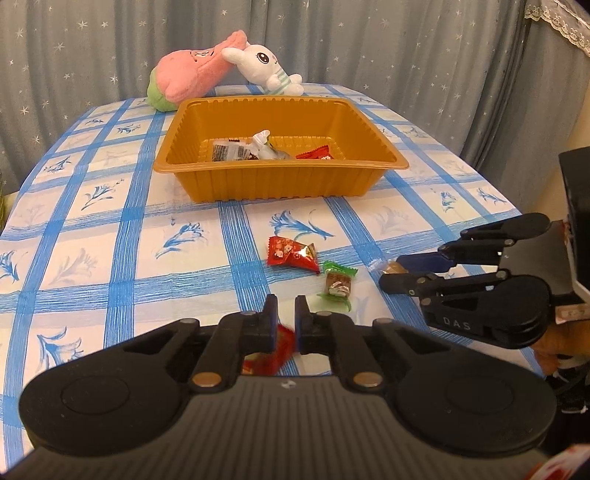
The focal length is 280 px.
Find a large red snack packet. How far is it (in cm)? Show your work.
Location: (290, 252)
Opposite edges: (268, 250), (316, 257)
Size in pixels = √((316 - 268)² + (257 - 250)²) = 49 px
Actual size ≈ 4.3 cm
Distance = focal length × actual size / size in pixels = 280 × 4.3 / 49 = 24.6 cm
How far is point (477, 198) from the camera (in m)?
0.36
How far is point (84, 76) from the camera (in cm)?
53.6
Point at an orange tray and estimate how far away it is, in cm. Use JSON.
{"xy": [302, 124], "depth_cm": 42.0}
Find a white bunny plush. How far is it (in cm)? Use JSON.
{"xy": [254, 62], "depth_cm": 46.6}
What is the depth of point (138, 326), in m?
0.18
